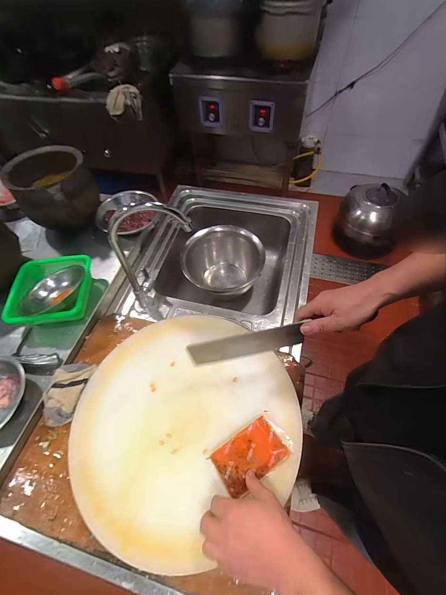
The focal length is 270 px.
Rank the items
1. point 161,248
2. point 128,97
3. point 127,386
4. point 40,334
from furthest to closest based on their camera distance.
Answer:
point 128,97, point 161,248, point 40,334, point 127,386

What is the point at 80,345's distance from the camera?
2.076 ft

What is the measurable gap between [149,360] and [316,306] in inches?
13.81

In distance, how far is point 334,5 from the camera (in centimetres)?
188.2

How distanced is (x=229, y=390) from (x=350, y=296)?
0.934 ft

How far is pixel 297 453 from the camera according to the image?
44.8 cm

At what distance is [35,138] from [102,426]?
198.2 centimetres

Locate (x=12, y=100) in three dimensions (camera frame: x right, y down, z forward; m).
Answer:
(-1.124, -1.052, 1.439)

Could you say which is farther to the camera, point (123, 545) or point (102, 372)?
point (102, 372)

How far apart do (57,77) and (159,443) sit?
1.79m

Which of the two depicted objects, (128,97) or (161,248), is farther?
(128,97)

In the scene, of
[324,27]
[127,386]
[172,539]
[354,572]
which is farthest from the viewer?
[324,27]

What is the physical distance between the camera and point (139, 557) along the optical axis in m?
0.40

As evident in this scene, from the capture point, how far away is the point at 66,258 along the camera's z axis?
2.229 feet

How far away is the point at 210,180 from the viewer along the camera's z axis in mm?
2471

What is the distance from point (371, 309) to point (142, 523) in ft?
1.55

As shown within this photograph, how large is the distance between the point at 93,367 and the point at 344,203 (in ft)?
5.83

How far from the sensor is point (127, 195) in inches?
32.26

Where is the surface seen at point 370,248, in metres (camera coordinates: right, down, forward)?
(0.963, -0.320, 1.752)

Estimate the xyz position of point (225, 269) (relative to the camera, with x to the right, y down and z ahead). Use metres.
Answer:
(0.011, -0.106, 1.034)

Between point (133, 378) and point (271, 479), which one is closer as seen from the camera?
point (271, 479)

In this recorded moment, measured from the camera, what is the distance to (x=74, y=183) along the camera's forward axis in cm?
71.1

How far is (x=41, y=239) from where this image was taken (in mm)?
804
